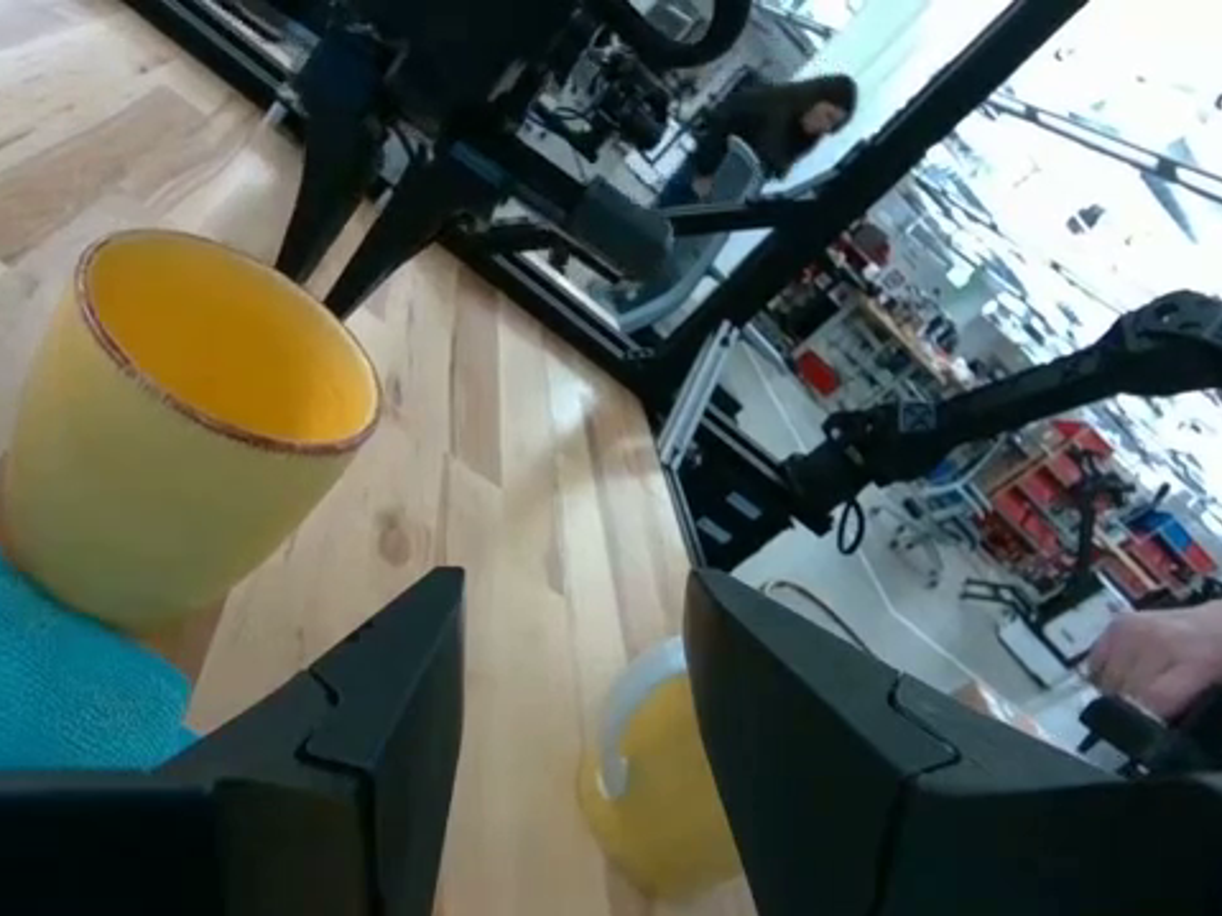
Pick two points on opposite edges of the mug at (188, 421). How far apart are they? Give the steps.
Physical span ~ 12.3 cm
Opposite edges: (92, 614), (265, 267)
Apparent span = sqrt((265 - 92)**2 + (614 - 267)**2) = 388 px
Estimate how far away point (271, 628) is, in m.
0.318
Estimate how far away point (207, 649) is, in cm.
29.2
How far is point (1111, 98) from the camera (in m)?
3.928
